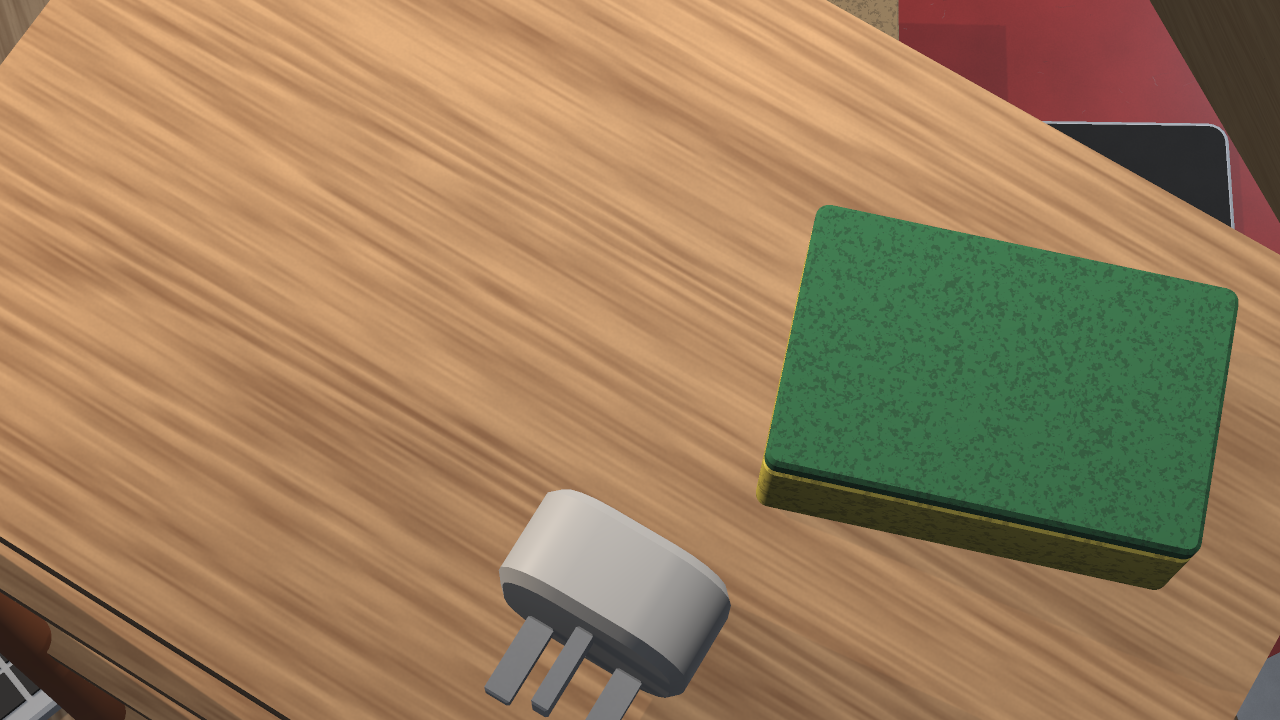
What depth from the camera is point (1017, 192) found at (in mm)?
592

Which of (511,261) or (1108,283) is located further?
(511,261)

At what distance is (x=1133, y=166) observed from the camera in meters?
1.218

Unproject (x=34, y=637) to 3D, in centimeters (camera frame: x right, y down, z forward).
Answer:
(-19.6, 9.0, 82.2)

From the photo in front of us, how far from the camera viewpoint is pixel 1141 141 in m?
1.222

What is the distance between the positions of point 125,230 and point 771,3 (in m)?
0.161

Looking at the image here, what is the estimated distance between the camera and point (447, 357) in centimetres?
57.7

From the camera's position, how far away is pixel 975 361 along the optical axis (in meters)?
0.541

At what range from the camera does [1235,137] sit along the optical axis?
1904mm

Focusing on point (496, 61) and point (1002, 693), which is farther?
point (496, 61)

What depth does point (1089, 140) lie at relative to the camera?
4.008ft

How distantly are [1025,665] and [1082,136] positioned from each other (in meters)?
0.699

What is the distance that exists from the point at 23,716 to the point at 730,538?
64.0 centimetres

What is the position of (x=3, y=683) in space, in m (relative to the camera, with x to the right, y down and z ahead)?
(-0.281, 0.143, 1.124)

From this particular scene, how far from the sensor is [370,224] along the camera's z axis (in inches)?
23.09

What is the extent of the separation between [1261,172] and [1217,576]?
4.481 feet

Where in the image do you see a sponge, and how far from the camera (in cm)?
[1000,398], 53.9 cm

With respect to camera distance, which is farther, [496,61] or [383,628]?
[496,61]
